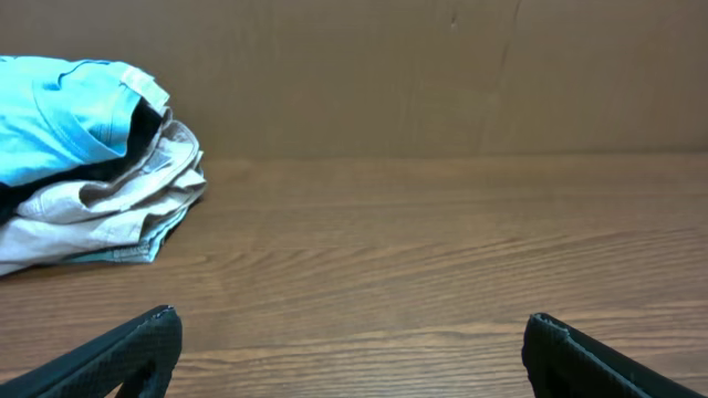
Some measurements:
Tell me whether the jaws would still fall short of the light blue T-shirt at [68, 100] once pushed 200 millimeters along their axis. yes
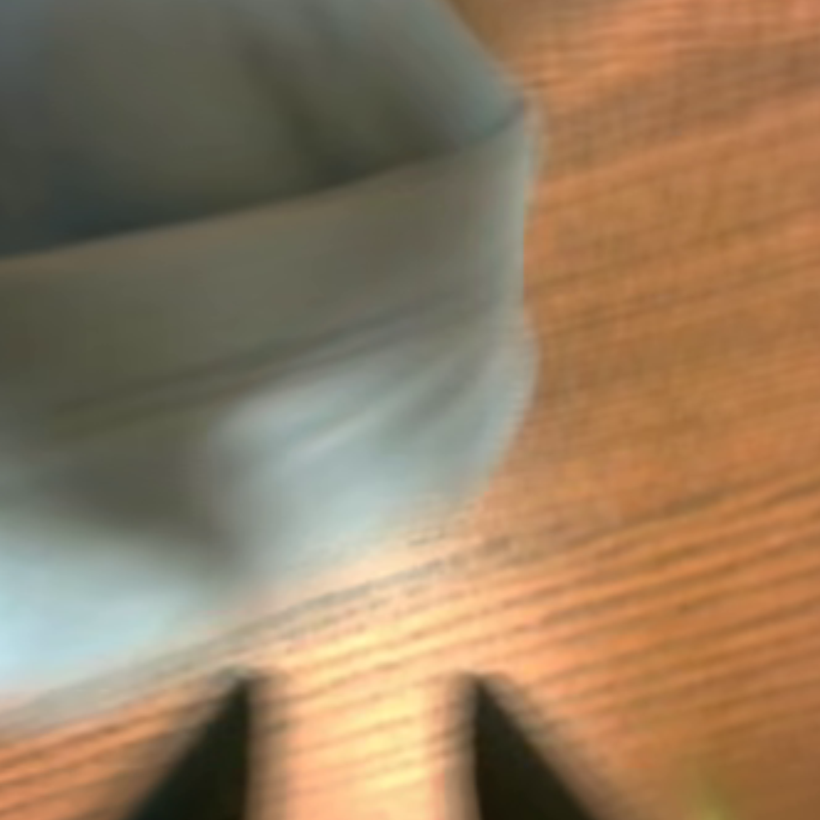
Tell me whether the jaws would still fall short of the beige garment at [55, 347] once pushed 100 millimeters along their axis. no
